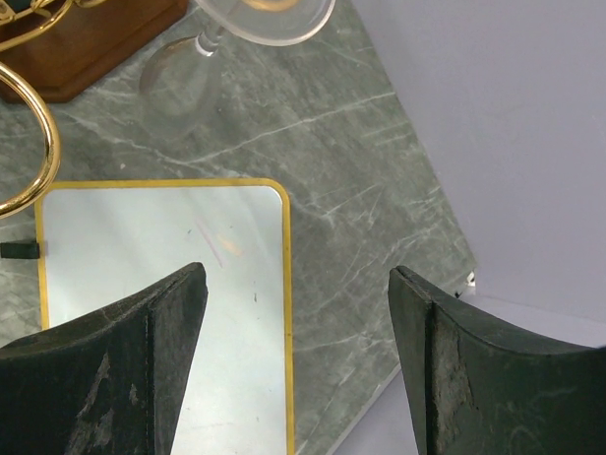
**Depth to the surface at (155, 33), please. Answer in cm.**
38.0

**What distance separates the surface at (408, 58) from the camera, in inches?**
19.5

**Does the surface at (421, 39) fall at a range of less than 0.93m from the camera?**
Yes

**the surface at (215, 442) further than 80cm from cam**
No

